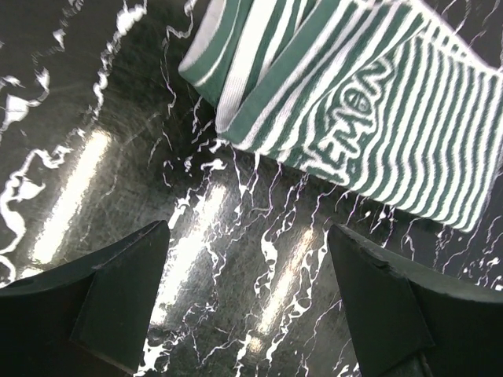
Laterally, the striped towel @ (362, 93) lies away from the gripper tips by 10.7 centimeters to the right.
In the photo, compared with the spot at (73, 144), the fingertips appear lower.
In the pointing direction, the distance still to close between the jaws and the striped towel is 18.1 centimeters.
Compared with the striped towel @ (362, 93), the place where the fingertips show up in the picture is lower.
